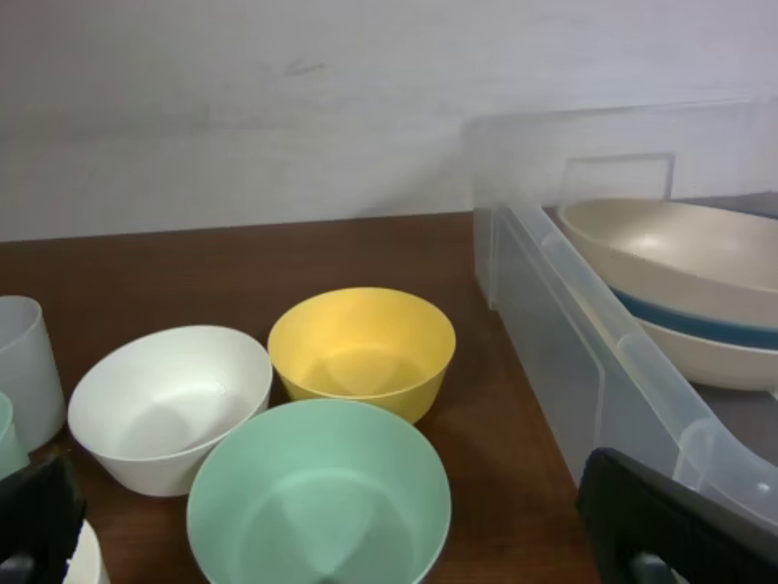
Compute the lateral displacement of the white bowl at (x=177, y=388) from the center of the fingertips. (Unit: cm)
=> 11.0 cm to the left
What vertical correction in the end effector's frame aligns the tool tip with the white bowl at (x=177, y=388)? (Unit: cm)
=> 14.8 cm down
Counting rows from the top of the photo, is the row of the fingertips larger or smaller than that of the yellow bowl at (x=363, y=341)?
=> larger
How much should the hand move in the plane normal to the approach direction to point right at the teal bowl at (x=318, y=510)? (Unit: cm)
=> 0.9 cm to the left; 15.5 cm down
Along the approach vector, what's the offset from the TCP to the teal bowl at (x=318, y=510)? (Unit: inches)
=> about 5.1 in
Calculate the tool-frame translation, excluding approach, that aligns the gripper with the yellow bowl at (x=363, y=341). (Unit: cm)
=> 2.1 cm to the right; 13.5 cm down
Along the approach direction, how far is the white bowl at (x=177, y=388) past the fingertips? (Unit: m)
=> about 0.227 m
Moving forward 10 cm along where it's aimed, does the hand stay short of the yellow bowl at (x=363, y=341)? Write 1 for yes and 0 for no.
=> 1
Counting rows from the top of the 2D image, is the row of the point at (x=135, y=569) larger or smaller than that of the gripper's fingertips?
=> larger
